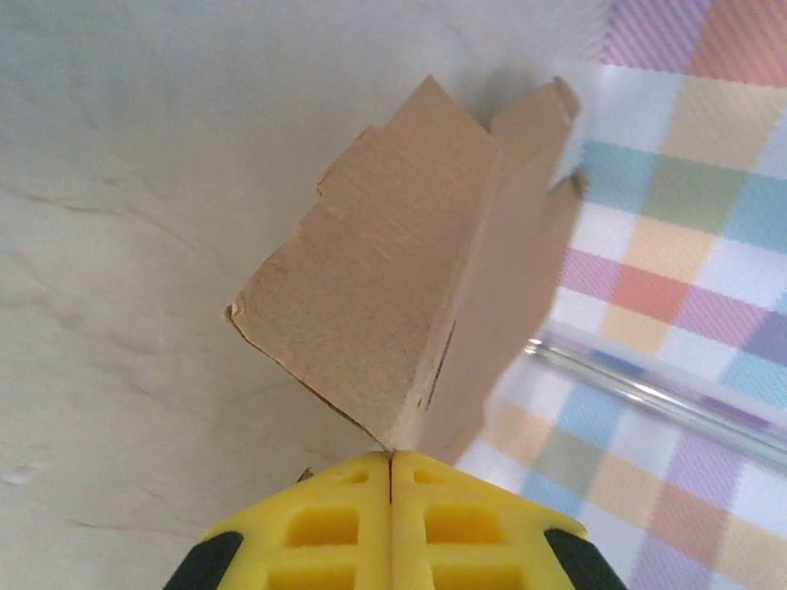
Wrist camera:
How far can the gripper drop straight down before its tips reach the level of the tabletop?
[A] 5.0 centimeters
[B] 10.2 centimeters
[B] 10.2 centimeters
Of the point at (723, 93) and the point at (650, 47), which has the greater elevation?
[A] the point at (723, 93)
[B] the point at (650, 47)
[A] the point at (723, 93)
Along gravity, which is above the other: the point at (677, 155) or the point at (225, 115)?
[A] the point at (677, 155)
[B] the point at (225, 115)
[A] the point at (677, 155)
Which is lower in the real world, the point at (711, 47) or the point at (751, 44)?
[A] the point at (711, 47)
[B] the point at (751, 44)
[A] the point at (711, 47)
